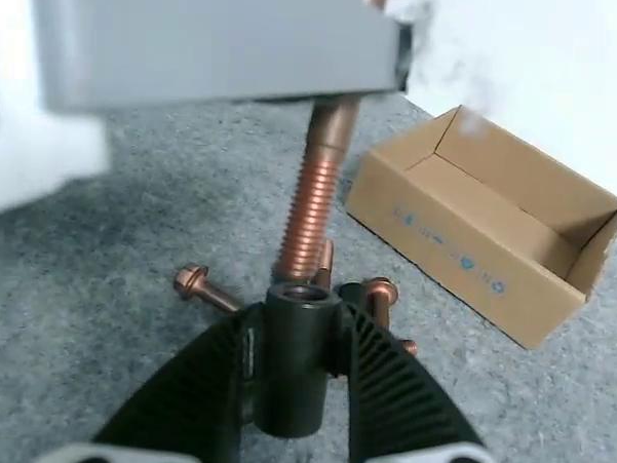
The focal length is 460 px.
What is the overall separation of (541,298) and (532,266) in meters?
0.019

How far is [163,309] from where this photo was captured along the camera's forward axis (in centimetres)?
23.0

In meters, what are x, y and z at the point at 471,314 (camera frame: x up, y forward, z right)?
(-0.052, 0.286, 0.101)

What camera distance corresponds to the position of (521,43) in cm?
40.7

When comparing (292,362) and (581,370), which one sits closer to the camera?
(292,362)

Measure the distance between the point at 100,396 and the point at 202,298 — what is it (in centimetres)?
6.3

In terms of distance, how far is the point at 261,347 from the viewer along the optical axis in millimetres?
119

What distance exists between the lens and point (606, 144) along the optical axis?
1.288 ft

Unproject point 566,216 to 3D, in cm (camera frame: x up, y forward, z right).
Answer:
(1.2, 36.4, 20.5)

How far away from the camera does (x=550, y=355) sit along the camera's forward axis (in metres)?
0.280

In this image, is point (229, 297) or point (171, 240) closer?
point (229, 297)

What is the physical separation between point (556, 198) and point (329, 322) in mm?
315

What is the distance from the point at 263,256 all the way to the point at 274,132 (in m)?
0.137

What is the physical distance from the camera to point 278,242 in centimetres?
28.5

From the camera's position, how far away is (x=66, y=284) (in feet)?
0.739

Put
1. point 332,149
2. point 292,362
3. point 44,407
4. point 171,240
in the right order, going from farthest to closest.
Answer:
point 171,240, point 44,407, point 332,149, point 292,362

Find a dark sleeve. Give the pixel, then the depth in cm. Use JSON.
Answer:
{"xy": [292, 365], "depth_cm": 11.8}

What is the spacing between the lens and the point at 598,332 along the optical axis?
0.307m
